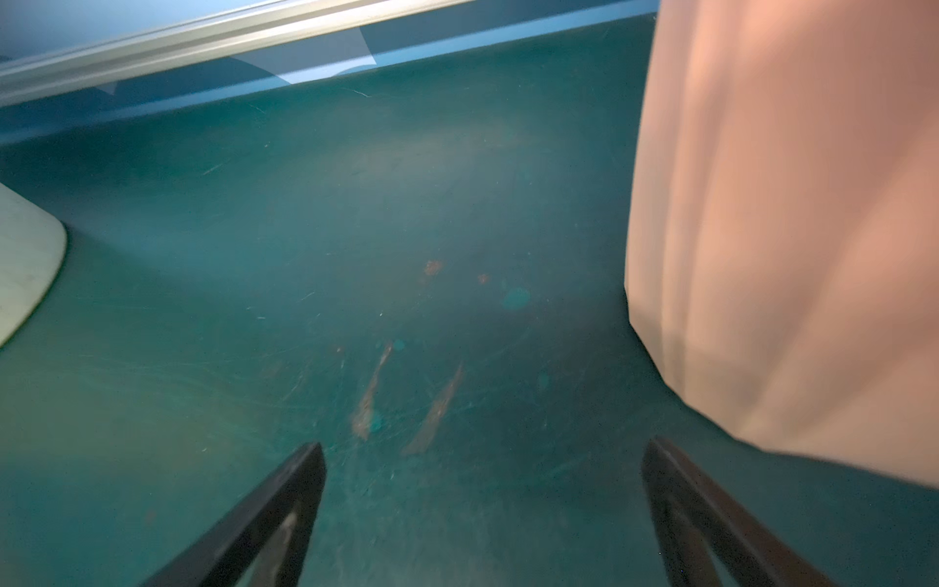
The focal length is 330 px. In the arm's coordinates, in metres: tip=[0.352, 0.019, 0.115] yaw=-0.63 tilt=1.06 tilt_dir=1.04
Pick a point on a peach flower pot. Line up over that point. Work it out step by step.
Peach flower pot: pixel (787, 228)
Where the gripper would land: (509, 489)
Gap right in the picture ~ 0.076 m
Gap up in the picture ~ 0.042 m
Picture right, in the arm's axes = (cos(yaw), sin(yaw)) = (cos(-0.63), sin(-0.63)) = (0.808, -0.589)
Picture up, in the arm's axes = (-sin(yaw), cos(yaw)) = (0.589, 0.808)
Move = gap right * picture right + gap up * picture up = 0.076 * (0.808, -0.589) + 0.042 * (0.589, 0.808) = (0.086, -0.011) m
Goal = tip + move = (0.352, 0.019) + (0.086, -0.011) = (0.438, 0.008) m
Length of the move = sqrt(0.086**2 + (-0.011)**2) = 0.087 m
Lined up already (within 0.02 m)? 0.087 >= 0.02, so no
